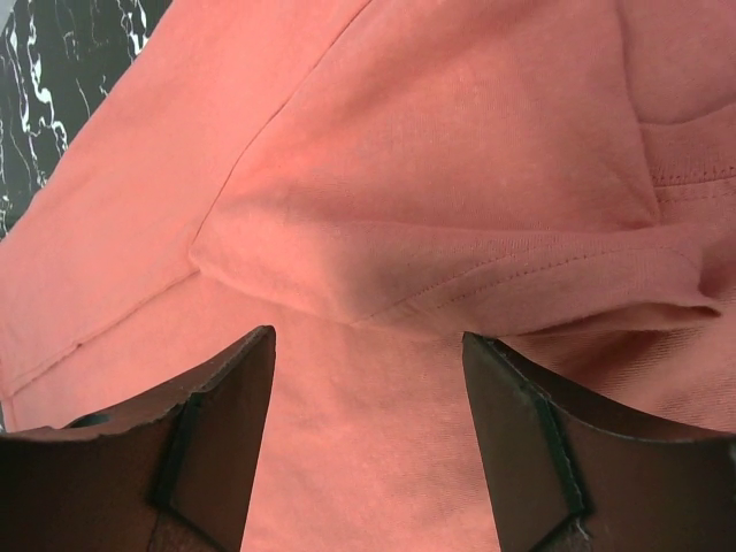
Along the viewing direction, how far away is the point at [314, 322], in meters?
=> 0.206 meters
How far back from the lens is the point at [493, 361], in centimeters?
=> 11.5 centimeters
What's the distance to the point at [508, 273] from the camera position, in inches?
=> 5.2 inches
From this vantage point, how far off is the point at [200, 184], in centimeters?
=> 24.3 centimeters
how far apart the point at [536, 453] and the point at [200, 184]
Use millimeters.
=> 218 millimeters
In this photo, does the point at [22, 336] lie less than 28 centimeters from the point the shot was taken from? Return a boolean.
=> false
